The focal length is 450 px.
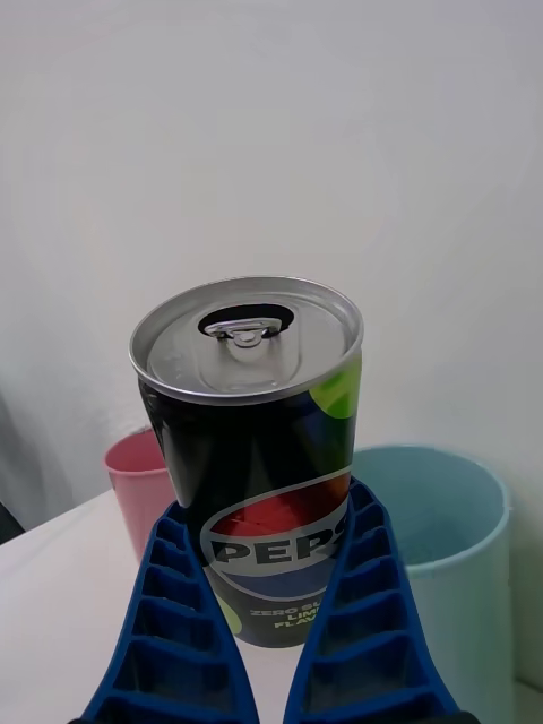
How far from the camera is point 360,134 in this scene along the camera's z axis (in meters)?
0.356

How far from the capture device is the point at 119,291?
2.389 ft

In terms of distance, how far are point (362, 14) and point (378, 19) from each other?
1.5 cm

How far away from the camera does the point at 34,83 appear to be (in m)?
0.721

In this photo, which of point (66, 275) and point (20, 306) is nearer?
point (66, 275)

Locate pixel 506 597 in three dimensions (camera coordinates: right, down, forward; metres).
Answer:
(0.164, 0.159, 0.301)

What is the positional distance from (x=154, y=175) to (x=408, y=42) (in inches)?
13.88

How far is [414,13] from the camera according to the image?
302 mm

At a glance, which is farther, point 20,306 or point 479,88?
point 20,306

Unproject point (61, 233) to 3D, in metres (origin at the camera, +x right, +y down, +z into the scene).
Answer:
(-0.383, -0.247, 0.825)

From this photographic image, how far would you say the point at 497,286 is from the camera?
31.8cm

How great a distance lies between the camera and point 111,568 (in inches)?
26.91

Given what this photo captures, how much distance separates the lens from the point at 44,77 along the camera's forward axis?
2.270 ft

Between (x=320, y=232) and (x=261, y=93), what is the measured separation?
141 mm

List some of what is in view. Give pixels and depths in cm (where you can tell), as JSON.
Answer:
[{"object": "pink bin", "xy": [135, 487], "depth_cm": 46.7}, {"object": "can", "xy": [257, 475]}, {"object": "light blue bin", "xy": [453, 554]}]

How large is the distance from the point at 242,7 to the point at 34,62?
1.592ft

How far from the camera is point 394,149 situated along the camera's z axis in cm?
34.1

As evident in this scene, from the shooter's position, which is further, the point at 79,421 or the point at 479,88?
the point at 79,421
